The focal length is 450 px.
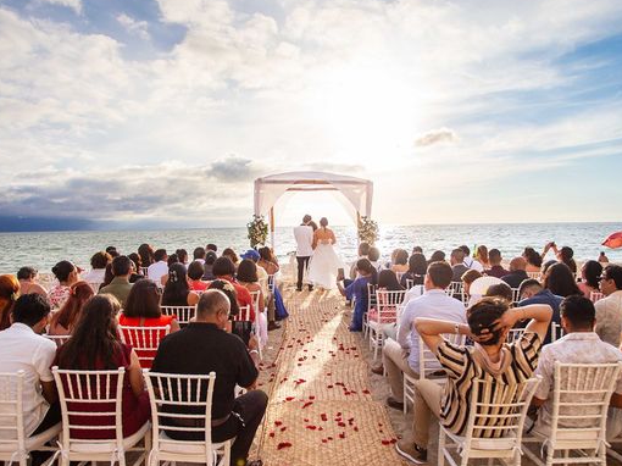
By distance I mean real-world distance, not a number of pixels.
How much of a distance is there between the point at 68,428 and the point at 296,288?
32.6 ft

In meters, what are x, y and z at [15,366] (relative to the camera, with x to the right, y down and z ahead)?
(-1.95, 0.89, 2.96)

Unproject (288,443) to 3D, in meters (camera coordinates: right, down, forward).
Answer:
(-0.20, 1.88, 3.90)

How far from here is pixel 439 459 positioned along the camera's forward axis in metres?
3.38

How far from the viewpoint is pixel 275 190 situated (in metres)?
12.8

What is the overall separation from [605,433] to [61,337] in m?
4.27

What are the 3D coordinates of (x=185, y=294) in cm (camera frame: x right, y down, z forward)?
(-146, 73, 524)

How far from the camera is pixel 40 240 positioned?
2621 inches

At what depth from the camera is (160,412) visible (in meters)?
2.94

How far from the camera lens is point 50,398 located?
308 cm

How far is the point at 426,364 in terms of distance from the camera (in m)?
4.12

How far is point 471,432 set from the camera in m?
2.88

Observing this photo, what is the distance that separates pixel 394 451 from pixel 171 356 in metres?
2.15

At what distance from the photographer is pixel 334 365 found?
20.2 ft

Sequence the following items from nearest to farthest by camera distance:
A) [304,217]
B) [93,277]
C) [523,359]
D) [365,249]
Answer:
[523,359] → [93,277] → [365,249] → [304,217]

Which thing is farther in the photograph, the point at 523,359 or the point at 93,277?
the point at 93,277

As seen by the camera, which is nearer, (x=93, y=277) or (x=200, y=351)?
(x=200, y=351)

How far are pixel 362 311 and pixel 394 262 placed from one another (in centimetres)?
109

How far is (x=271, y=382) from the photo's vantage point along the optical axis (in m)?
5.50

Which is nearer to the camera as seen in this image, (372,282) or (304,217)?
(372,282)

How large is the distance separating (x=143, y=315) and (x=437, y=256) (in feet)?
16.1

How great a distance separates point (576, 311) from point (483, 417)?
99 cm

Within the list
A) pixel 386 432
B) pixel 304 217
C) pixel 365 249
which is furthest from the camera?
pixel 304 217
